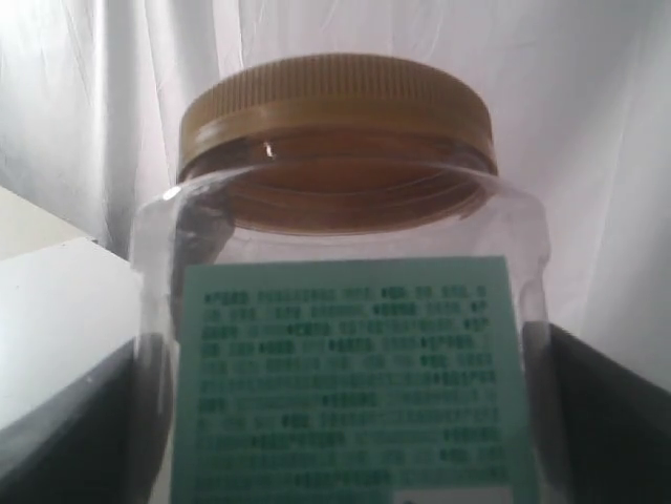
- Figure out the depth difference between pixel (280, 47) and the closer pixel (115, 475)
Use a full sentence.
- Pixel (280, 47) sits deeper in the scene than pixel (115, 475), by 619 mm.
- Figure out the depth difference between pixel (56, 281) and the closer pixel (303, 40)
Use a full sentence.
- Pixel (56, 281) sits deeper in the scene than pixel (303, 40), by 241 mm.
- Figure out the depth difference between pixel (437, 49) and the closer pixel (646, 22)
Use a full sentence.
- Pixel (437, 49) sits deeper in the scene than pixel (646, 22), by 126 mm.
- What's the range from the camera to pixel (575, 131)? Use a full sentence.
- From the lens, pixel (575, 131) is about 505 mm away.
